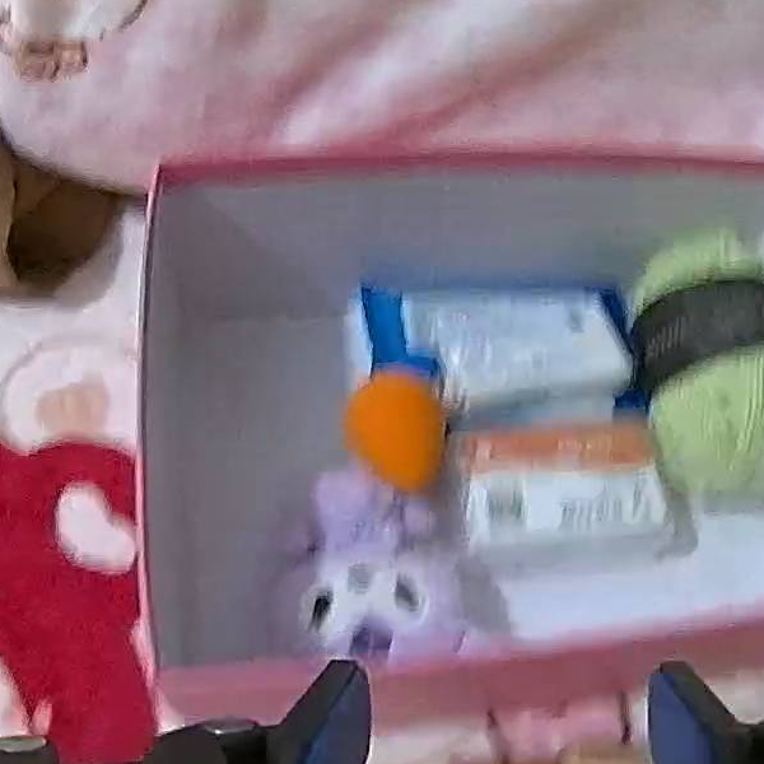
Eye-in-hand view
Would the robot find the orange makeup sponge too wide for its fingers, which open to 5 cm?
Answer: no
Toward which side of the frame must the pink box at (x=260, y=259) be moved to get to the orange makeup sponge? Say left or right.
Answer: right
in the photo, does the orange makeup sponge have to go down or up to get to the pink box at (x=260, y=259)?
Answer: up
